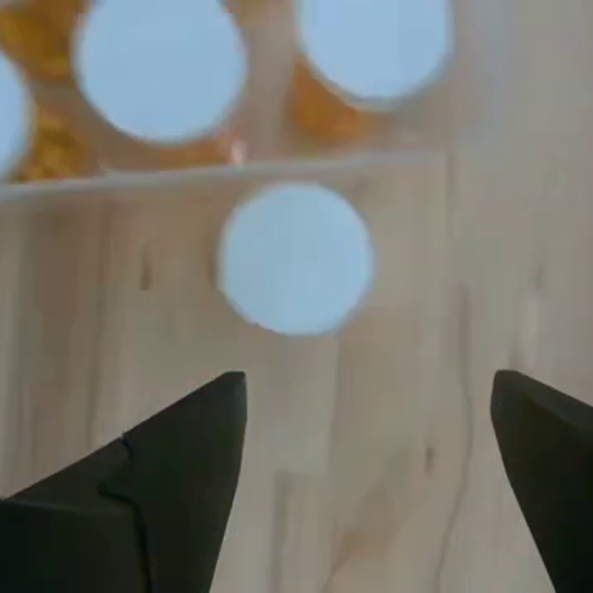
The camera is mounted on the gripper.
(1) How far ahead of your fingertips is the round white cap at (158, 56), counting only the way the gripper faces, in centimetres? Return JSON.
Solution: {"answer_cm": 6.3}
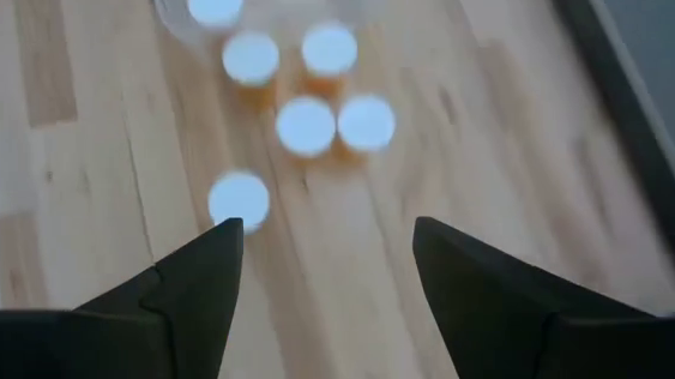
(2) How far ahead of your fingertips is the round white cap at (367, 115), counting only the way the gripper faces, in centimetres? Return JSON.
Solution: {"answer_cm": 19.9}
